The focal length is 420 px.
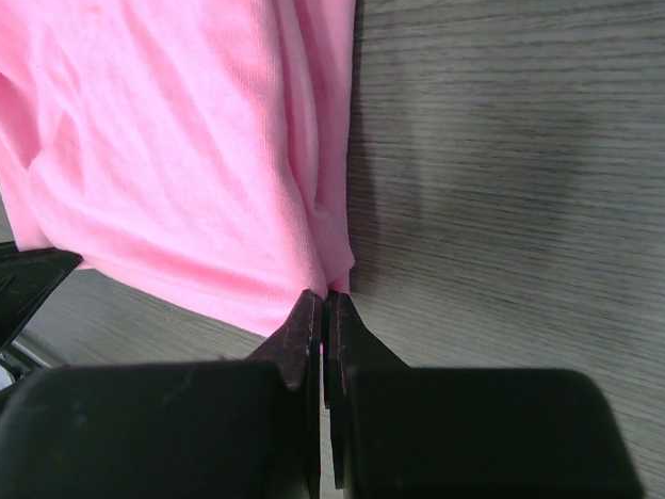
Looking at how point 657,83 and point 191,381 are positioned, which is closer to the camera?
point 191,381

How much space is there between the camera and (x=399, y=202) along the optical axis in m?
0.149

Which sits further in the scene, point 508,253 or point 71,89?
point 71,89

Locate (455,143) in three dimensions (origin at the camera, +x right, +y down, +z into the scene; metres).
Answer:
(0.038, -0.033, 0.130)

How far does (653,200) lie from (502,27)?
0.061 metres

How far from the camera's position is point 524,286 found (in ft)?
0.439

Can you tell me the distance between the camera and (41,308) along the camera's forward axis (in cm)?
41.2

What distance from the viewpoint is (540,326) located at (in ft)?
0.445

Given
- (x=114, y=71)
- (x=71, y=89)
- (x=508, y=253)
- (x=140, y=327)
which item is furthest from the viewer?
(x=140, y=327)

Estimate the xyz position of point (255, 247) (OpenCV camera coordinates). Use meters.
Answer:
(-0.029, -0.001, 0.159)

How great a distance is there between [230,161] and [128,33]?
6.2 centimetres

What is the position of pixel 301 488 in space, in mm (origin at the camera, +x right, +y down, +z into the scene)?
(-5, 41, 70)

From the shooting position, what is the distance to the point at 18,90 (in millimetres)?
200

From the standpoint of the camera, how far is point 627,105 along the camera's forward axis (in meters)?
0.103

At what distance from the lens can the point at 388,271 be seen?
0.531 feet

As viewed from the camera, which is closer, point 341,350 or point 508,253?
point 341,350

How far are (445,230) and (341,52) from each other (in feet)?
0.223

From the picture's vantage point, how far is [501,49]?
114mm

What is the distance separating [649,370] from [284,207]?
0.123m

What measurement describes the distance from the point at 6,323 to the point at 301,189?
9.14 inches

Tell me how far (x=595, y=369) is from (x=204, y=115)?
15.7 cm

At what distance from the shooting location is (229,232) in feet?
0.537

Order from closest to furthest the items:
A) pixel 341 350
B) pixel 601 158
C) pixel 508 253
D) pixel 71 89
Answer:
pixel 341 350, pixel 601 158, pixel 508 253, pixel 71 89
